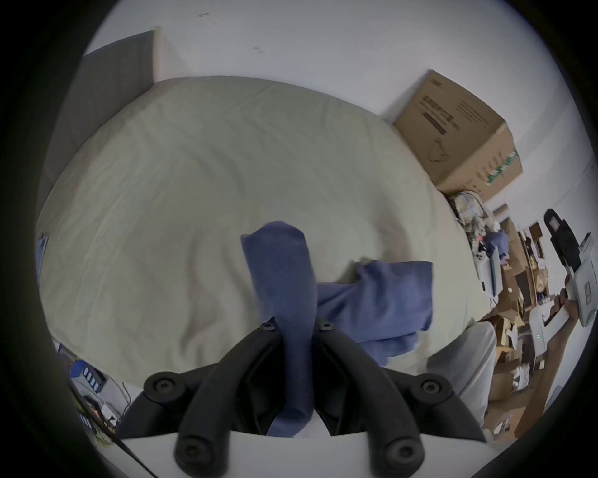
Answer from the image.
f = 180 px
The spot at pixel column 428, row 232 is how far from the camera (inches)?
The depth is 17.3 in.
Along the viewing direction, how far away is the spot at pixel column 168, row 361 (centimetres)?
Roughly 15.4 cm.
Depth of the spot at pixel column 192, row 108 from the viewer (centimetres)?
Roughly 39.5 cm.
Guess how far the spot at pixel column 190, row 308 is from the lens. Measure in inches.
Around 7.8 in.
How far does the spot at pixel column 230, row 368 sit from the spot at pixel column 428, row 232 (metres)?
Just about 0.570 m.
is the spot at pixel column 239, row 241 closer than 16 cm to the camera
no
